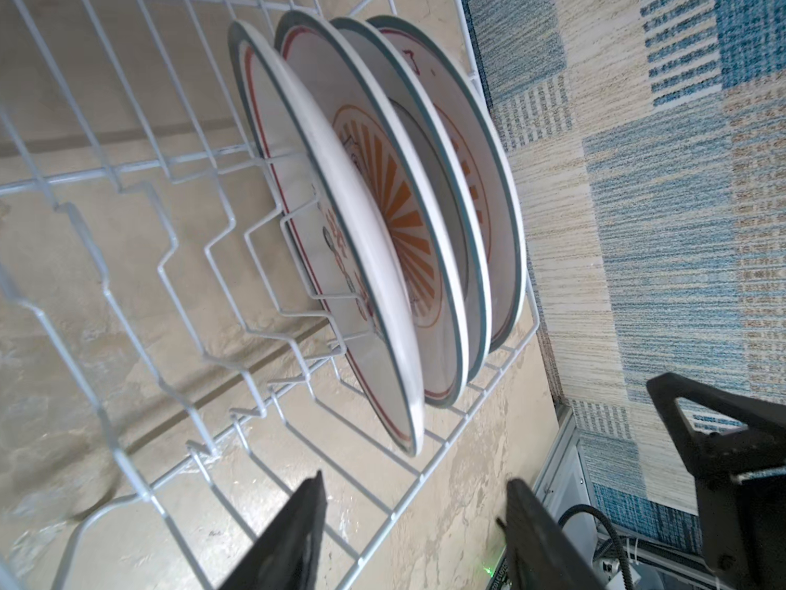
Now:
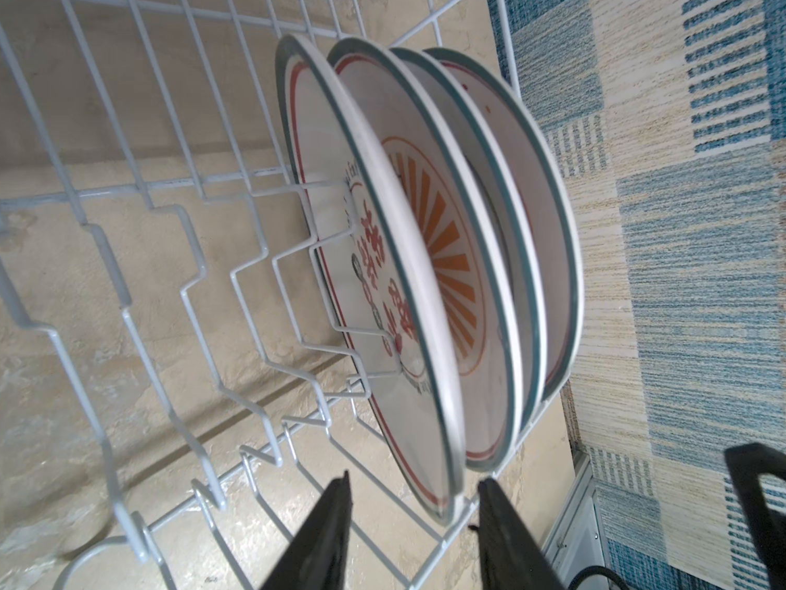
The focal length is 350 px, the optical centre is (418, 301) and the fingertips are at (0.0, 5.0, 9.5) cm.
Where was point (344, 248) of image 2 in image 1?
[313, 219]
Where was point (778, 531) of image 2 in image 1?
[699, 447]
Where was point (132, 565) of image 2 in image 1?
[140, 522]
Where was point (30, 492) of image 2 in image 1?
[35, 462]
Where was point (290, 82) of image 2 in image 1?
[245, 64]
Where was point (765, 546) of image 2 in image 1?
[690, 460]
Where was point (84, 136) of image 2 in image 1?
[47, 125]
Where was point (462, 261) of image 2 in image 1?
[415, 218]
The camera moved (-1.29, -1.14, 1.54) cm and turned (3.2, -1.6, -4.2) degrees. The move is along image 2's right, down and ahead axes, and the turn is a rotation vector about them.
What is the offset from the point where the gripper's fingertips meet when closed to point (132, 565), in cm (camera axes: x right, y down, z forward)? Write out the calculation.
Match in image 1: (140, 522)
Lens distortion: small
Corrected for the turn = (140, 522) rotated by (-3.2, 1.6, 4.2) degrees = (130, 524)
Shift in y = 524 - 565 = -41 px
Pixels from centre = 524 - 301 = 223 px
Depth = (focal length * move down - pixels from centre * move ahead) / shift = (350 * (-1.14) - 223 * 1.54) / (-41) = (-399 - 343.42) / (-41) = -742.42 / (-41) = 18.1 cm
Right of the camera ≈ -14.8 cm
Down from the camera ≈ 12.9 cm
Offset = (right, down, depth) - fingertips = (-14.8, 12.9, 18.1) - (0.0, 5.0, 9.5) = (-14.8, 7.9, 8.6) cm
Between the fingers? no
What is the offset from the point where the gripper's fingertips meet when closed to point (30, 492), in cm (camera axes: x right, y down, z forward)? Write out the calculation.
Match in image 1: (35, 462)
Lens distortion: small
Corrected for the turn = (35, 462) rotated by (-3.2, 1.6, 4.2) degrees = (35, 453)
Shift in y = 453 - 492 = -39 px
Pixels from centre = 453 - 301 = 152 px
Depth = (focal length * move down - pixels from centre * move ahead) / shift = (350 * (-1.14) - 152 * 1.54) / (-39) = (-399 - 234.08) / (-39) = -633.08 / (-39) = 16.2 cm
Right of the camera ≈ -18.0 cm
Down from the camera ≈ 8.4 cm
Offset = (right, down, depth) - fingertips = (-18.0, 8.4, 16.2) - (0.0, 5.0, 9.5) = (-18.0, 3.4, 6.7) cm
Between the fingers? no
